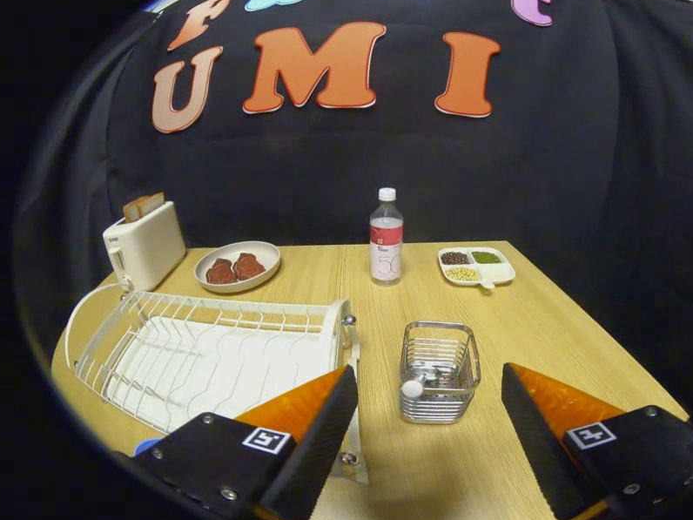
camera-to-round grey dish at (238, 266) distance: 57.6 centimetres
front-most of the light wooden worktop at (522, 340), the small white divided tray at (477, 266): The light wooden worktop
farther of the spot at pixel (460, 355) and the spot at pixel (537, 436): The spot at pixel (460, 355)
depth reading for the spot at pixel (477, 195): 68.5 centimetres
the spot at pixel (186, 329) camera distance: 40.4 centimetres
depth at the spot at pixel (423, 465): 19.2 centimetres
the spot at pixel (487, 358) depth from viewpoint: 31.9 centimetres
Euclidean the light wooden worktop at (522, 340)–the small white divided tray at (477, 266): 21.7 centimetres
